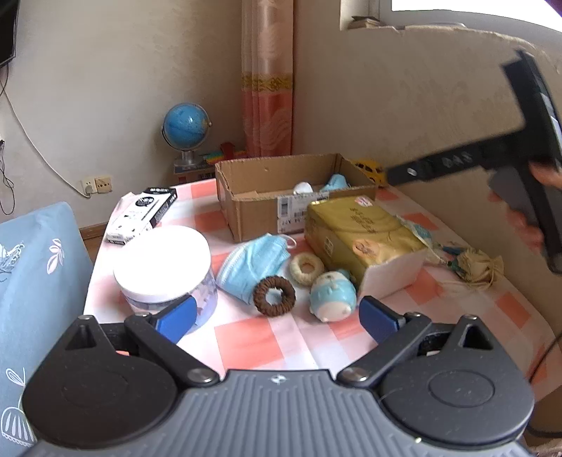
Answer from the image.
- Find a white-lidded jar and give the pixel.
- column 163, row 269
- i need the depth for the checked cloth seen at column 267, row 338
(in centimeters) Round it. Write numbers in words.
- Twenty-four centimetres
- Kindly provide the distance between pixel column 115, row 50 and the cardboard box seen at column 253, row 207. (in centimeters) Round it. Write numbers in words.
- One hundred sixteen centimetres
